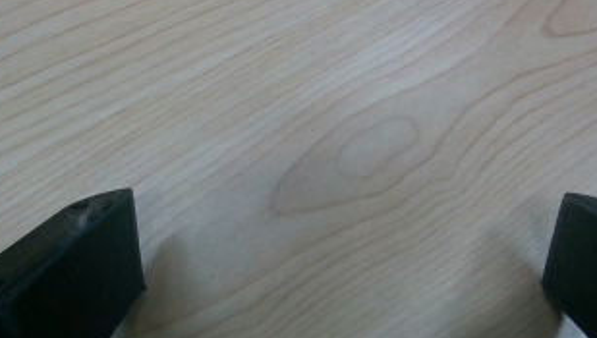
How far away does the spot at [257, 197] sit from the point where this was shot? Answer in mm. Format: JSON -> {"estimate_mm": 107}
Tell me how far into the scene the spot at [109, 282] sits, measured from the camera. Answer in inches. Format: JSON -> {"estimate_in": 3}
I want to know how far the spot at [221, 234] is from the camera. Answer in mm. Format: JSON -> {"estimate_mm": 103}
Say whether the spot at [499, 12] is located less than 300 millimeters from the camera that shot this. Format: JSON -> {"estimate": true}
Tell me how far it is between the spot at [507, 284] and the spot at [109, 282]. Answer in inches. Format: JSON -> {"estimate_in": 3}
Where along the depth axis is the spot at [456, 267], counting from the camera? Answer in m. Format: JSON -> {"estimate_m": 0.10}
